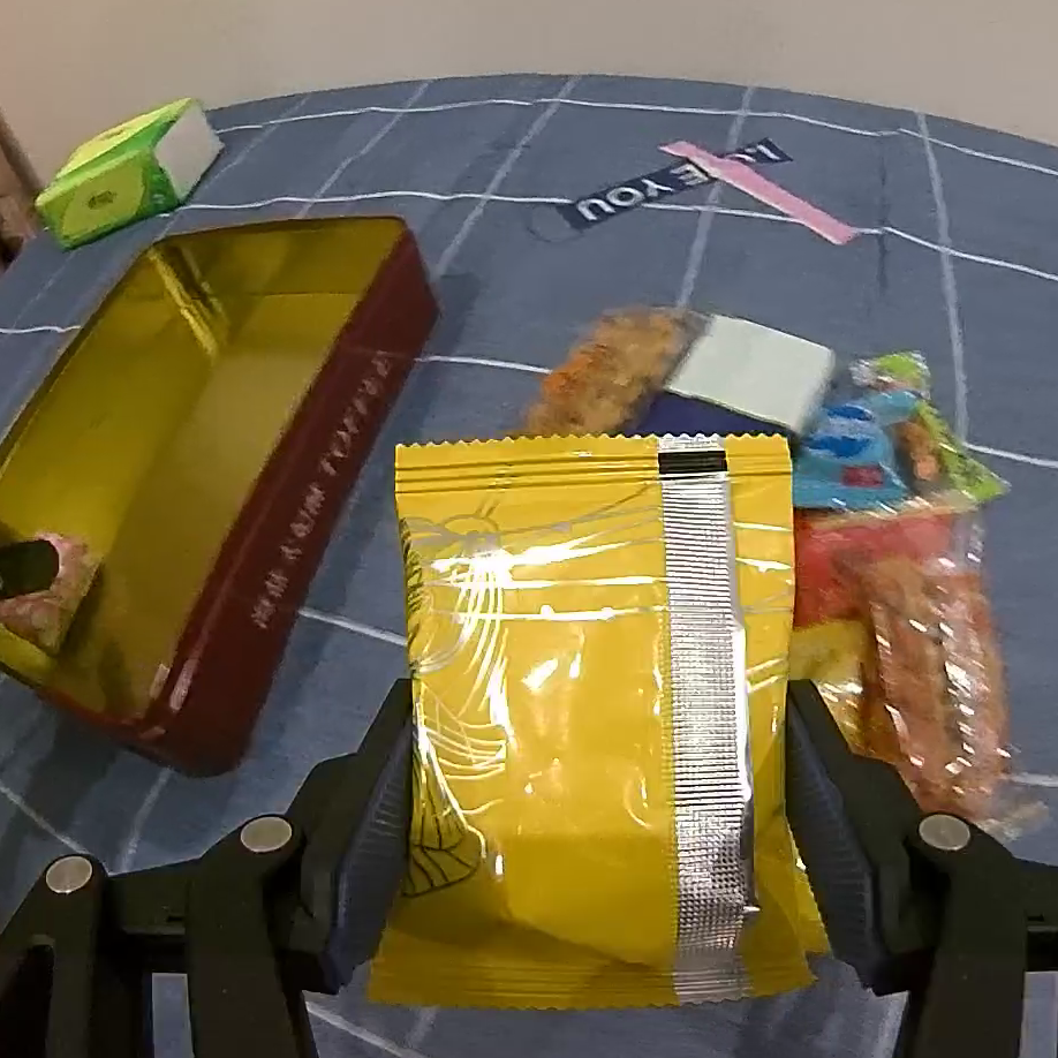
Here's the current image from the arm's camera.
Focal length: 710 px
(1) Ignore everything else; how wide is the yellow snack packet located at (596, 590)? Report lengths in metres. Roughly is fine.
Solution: 0.06 m.
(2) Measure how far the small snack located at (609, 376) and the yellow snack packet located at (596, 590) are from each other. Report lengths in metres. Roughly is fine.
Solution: 0.15 m.
